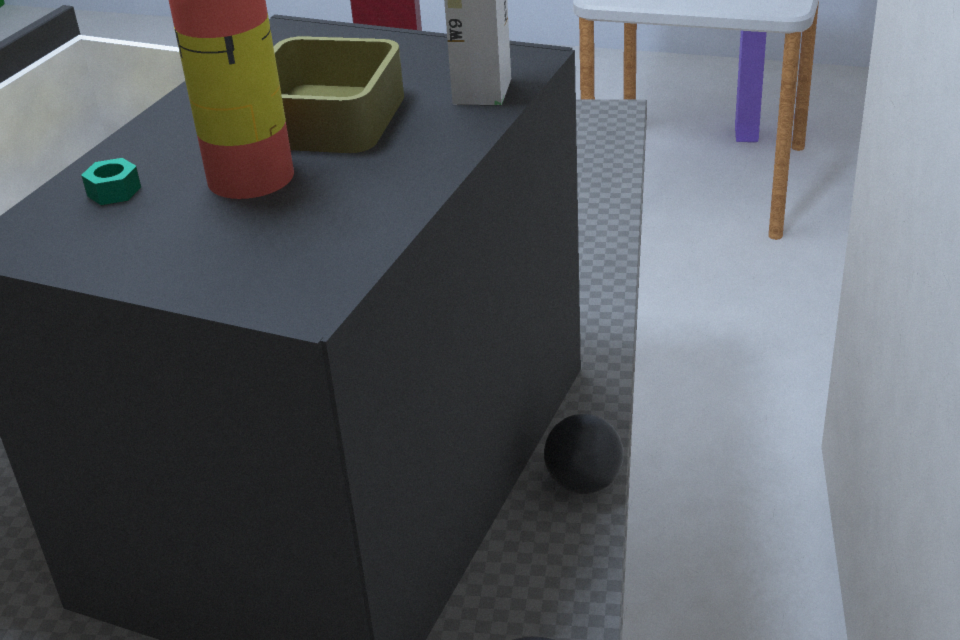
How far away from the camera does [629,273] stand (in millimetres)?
1337

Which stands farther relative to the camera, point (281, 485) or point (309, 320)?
point (281, 485)

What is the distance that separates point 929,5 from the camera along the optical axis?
49.58 inches

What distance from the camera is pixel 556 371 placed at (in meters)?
1.134

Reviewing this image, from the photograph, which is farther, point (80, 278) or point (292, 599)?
point (292, 599)

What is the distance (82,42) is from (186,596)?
572mm

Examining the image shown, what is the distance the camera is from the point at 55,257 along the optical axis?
80.5cm

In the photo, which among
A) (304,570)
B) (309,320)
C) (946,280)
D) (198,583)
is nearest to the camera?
(309,320)

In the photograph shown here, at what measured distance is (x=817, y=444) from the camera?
78.67 inches

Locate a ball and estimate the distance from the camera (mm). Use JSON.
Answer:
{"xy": [583, 453], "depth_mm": 1026}

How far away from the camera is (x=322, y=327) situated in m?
0.724

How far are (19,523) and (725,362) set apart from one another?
4.520ft

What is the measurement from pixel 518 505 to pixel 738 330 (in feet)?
4.195

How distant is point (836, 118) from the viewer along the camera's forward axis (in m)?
2.899

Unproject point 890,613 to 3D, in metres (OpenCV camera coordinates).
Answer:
(0.450, 0.322, 1.384)

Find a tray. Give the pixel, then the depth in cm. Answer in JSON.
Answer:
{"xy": [338, 78], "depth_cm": 97.9}

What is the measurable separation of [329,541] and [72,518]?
8.92 inches

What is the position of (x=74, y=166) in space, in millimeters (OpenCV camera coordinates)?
(-291, -110, 906)

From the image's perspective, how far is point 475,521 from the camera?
3.296 feet
